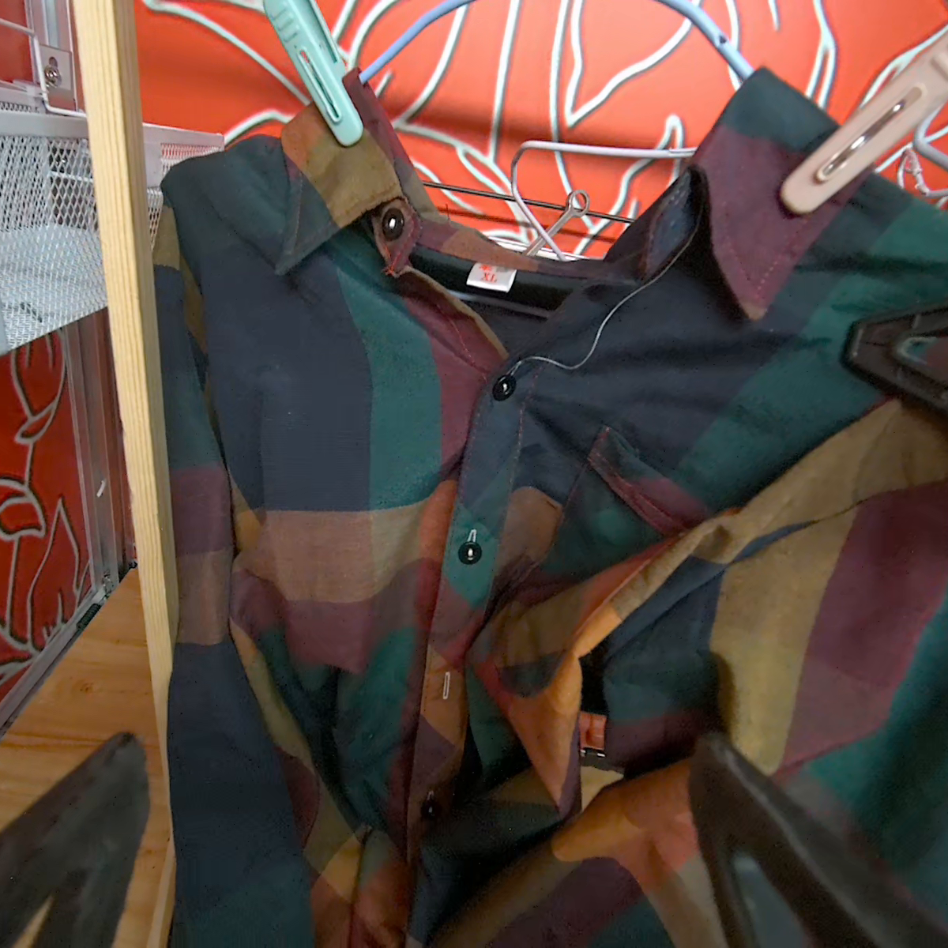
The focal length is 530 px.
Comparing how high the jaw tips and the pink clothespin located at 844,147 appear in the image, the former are lower.
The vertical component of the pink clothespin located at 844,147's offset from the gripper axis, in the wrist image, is 3.7 inches up.
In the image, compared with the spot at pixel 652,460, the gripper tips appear lower.
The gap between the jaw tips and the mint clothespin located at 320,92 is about 8.3 inches.
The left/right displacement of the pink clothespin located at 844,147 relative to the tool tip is 5.0 inches to the right.
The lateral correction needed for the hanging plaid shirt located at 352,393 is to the left.
